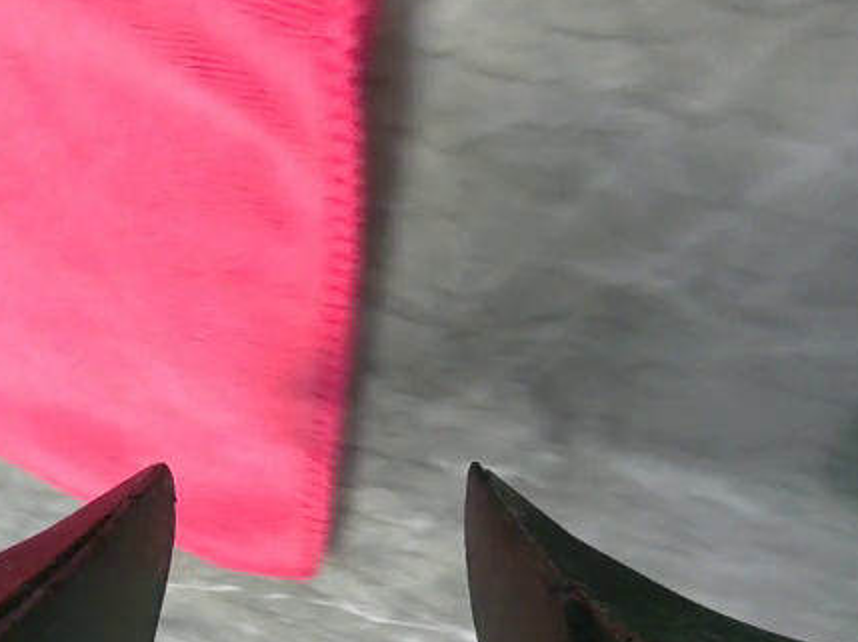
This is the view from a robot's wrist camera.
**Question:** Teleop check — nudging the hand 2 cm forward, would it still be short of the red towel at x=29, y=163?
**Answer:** Yes.

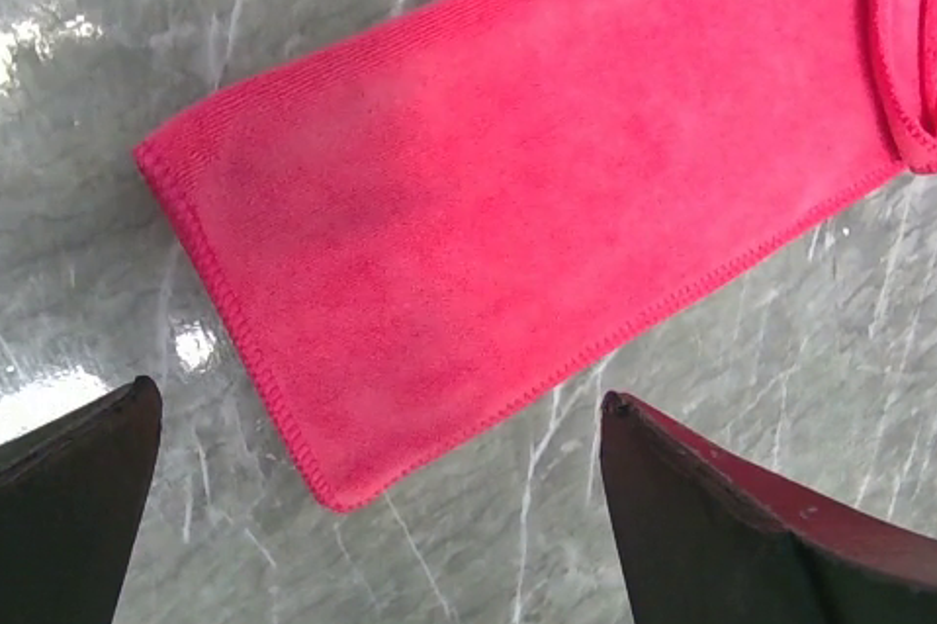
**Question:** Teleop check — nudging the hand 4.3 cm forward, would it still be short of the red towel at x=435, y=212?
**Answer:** Yes.

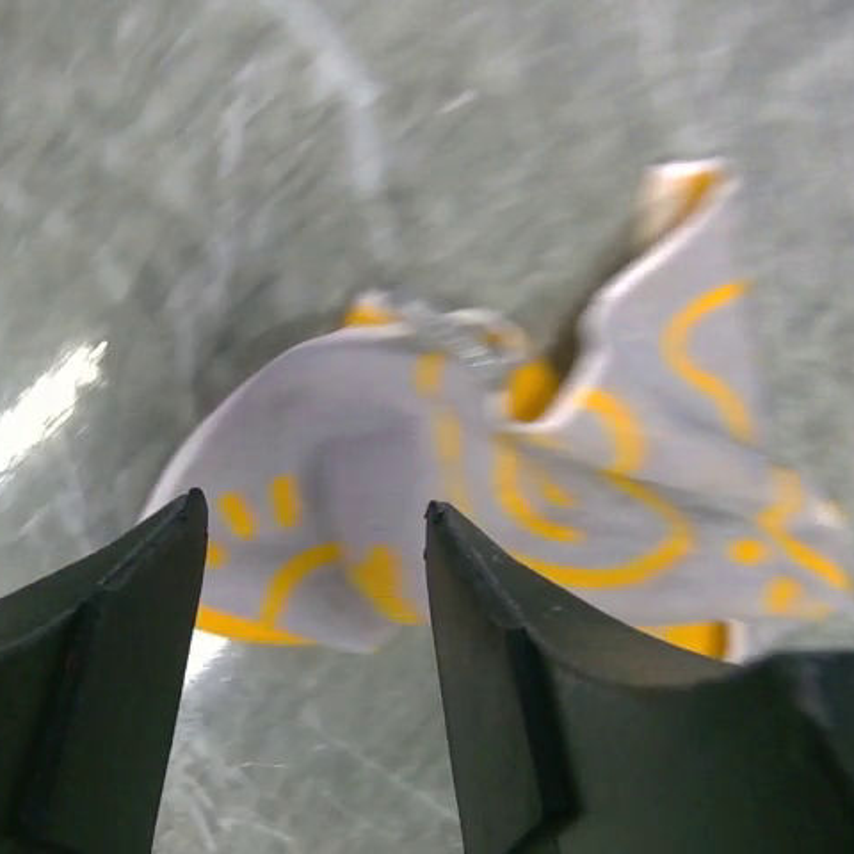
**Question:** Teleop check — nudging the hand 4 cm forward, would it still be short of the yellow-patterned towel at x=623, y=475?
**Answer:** Yes.

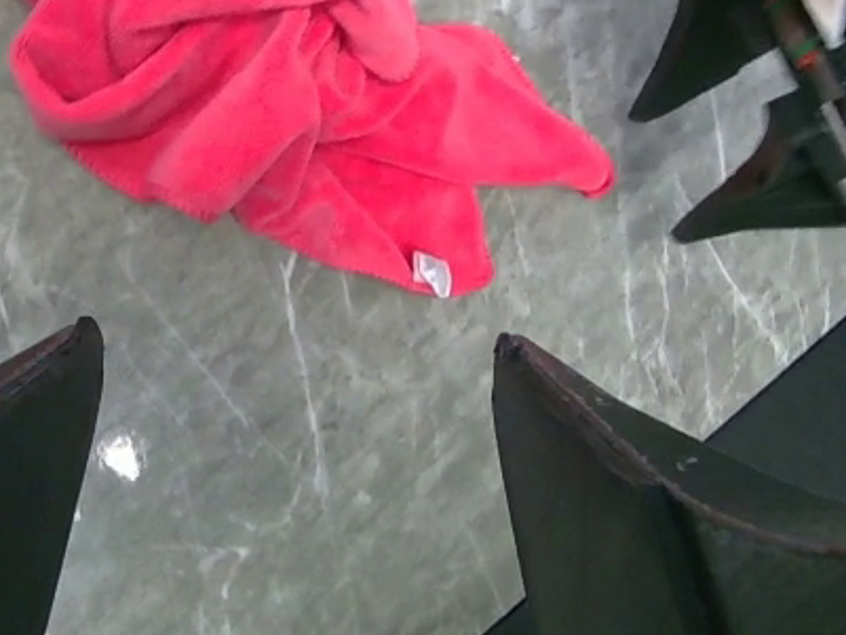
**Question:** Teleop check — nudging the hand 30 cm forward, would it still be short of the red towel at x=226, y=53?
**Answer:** No.

